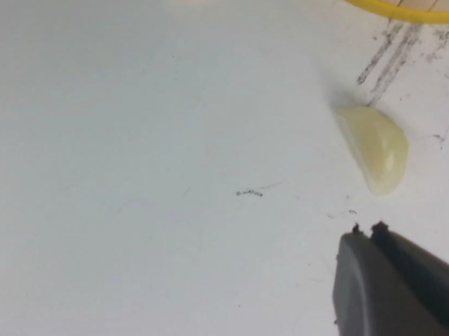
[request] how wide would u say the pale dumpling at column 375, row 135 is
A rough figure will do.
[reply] 32 mm
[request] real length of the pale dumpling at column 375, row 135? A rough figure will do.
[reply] 53 mm
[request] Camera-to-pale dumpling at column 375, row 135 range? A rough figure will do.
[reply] 289 mm
